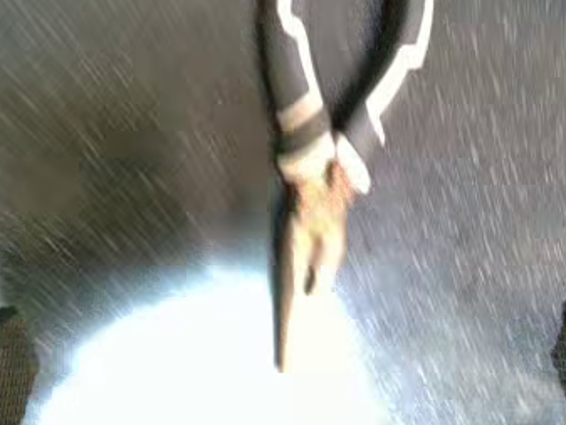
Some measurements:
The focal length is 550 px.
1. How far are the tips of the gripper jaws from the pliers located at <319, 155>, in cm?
8.5
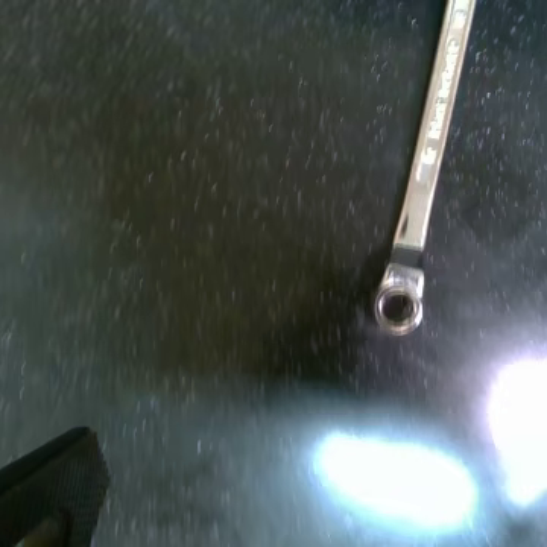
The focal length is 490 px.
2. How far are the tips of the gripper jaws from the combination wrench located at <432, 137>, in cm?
14.3
